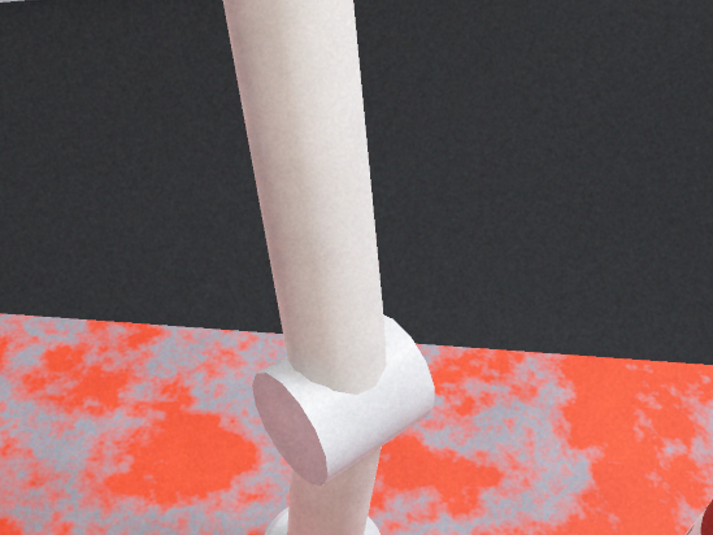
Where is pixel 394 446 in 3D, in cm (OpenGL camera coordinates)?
(2.7, -12.6, -62.5)

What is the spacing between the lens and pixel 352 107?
1.048 feet

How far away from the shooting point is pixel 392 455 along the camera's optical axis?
2.035ft

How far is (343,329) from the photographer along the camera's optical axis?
364 mm

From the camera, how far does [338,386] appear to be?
380 mm

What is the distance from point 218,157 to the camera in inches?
82.98

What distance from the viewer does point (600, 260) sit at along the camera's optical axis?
1.98 meters

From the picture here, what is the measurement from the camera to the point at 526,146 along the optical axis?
2.24 m

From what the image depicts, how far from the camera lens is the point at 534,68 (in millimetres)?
2483

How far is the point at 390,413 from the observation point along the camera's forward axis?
0.39 meters
